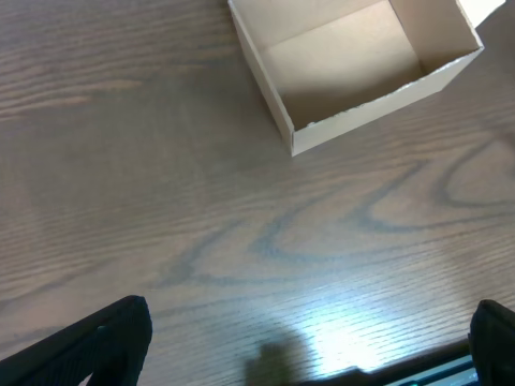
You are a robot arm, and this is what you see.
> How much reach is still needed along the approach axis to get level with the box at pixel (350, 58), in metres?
Around 0.366 metres to go.
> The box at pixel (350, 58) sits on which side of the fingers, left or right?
The answer is right.
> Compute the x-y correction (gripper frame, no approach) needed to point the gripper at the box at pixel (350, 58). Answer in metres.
You'd move 0.049 metres to the right and 0.035 metres up.
